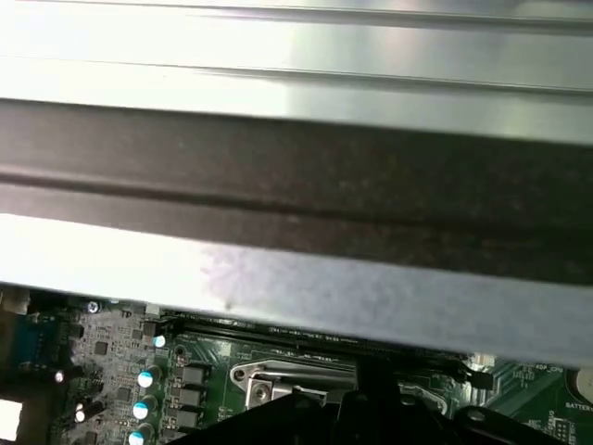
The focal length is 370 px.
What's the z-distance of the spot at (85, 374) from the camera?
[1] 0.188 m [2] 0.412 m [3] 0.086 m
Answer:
[1]
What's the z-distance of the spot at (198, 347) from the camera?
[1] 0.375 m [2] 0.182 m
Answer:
[2]
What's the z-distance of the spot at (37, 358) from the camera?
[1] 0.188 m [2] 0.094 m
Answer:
[1]
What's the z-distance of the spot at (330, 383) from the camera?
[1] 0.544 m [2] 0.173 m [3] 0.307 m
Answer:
[2]
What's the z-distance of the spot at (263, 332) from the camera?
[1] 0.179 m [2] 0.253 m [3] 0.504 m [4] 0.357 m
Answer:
[1]
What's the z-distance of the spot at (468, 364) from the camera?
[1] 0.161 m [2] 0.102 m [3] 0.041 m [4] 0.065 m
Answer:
[1]
